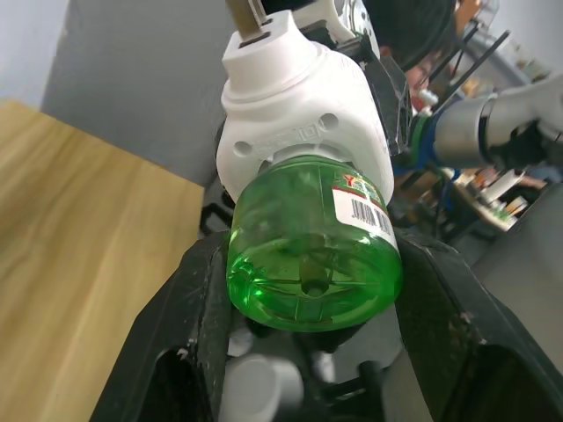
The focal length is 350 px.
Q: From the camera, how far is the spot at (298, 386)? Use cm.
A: 39 cm.
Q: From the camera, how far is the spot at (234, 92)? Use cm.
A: 10 cm.
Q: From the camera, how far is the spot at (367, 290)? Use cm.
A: 8 cm.
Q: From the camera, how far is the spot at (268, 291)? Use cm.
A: 8 cm.
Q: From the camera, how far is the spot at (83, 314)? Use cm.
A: 32 cm.
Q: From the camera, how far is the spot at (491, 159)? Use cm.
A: 30 cm.
